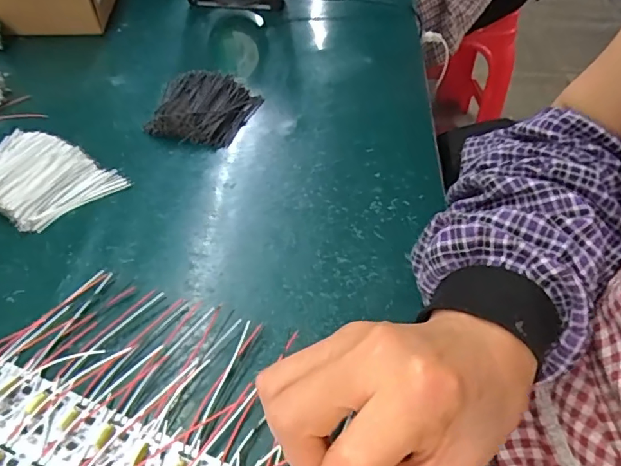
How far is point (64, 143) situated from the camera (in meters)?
0.42

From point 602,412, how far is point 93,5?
2.112 ft

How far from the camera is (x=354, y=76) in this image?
516mm

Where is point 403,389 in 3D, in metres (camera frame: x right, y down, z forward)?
(0.034, 0.058, 0.186)

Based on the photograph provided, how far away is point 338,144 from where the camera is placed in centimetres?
44.2

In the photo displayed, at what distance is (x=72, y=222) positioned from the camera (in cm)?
37.3

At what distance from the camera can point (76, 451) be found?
0.833 feet

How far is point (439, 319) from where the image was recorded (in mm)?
245

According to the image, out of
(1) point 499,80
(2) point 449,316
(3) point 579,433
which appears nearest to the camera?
(2) point 449,316

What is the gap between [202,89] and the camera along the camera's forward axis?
47.1cm

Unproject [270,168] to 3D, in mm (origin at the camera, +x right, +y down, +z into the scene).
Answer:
(-34, -55, 419)

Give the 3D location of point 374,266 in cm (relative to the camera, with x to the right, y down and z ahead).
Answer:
(4.4, 2.4, 34.9)

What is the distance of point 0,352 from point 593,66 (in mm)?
421

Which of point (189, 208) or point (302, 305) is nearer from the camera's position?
point (302, 305)

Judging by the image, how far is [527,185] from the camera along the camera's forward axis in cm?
29.0

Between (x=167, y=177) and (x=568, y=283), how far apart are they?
0.30 metres

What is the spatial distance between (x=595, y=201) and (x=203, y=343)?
0.819 ft

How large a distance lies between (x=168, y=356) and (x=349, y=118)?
0.28 metres

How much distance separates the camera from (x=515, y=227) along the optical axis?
0.28 m

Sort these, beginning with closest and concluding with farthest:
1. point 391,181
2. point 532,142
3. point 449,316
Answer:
point 449,316 → point 532,142 → point 391,181

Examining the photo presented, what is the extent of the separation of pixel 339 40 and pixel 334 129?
0.566ft

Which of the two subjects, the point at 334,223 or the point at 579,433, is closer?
the point at 579,433

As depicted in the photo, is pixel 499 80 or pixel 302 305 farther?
pixel 499 80
